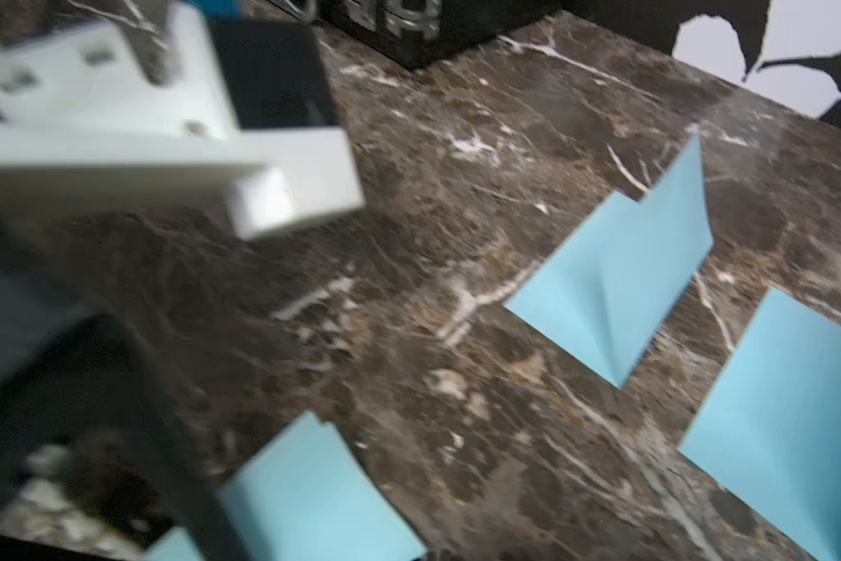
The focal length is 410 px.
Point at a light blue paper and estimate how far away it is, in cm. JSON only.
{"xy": [630, 284], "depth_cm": 16.3}
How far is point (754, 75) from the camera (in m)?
0.354
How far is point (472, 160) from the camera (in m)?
0.251
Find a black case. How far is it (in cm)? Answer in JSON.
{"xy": [431, 9], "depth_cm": 27.9}
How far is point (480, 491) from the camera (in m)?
0.145
